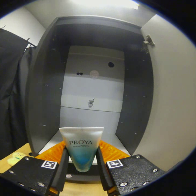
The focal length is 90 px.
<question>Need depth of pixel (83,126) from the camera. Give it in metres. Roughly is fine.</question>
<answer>The depth is 0.46 m.</answer>
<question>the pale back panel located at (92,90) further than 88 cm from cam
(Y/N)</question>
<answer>N</answer>
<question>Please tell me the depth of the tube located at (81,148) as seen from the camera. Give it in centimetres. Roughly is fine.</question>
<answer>Depth: 9 cm.</answer>
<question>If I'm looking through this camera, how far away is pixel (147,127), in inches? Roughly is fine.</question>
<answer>Depth: 9 in.</answer>
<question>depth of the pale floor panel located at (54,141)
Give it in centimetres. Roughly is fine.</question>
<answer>That's 30 cm.</answer>
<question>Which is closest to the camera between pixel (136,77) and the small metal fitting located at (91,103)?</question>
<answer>Should be pixel (136,77).</answer>
